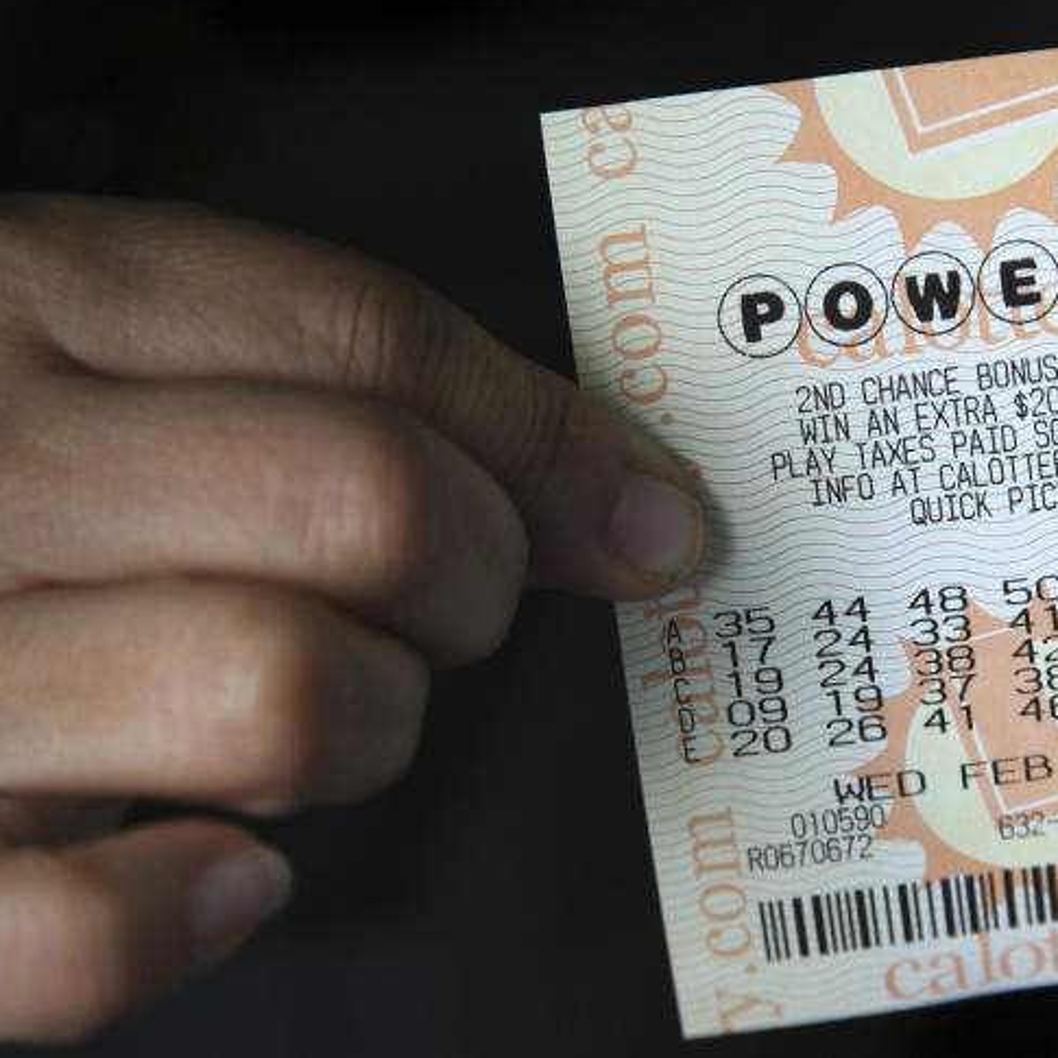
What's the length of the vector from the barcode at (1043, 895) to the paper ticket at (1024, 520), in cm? 4.1cm
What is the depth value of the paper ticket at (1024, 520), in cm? 15.9cm
